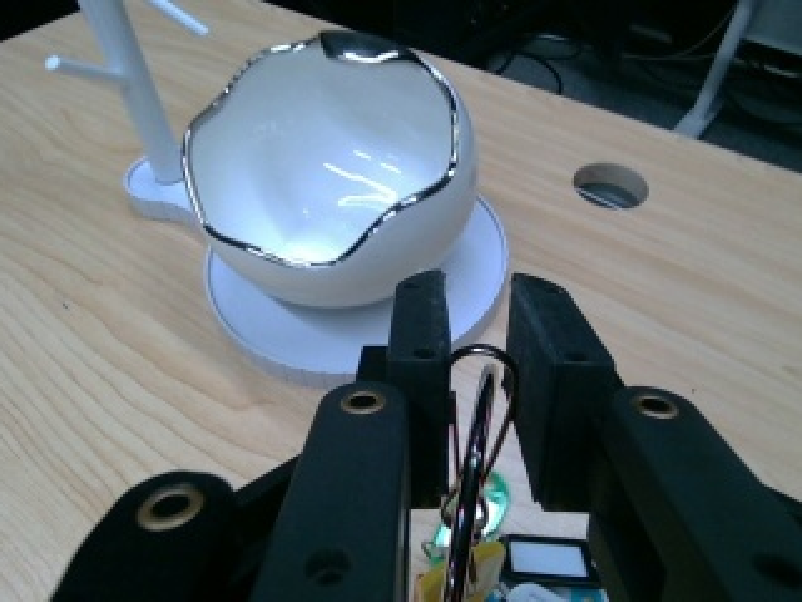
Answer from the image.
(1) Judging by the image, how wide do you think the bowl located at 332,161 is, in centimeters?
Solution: Roughly 13.7 cm.
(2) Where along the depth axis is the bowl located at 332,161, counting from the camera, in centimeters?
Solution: Roughly 29.7 cm.
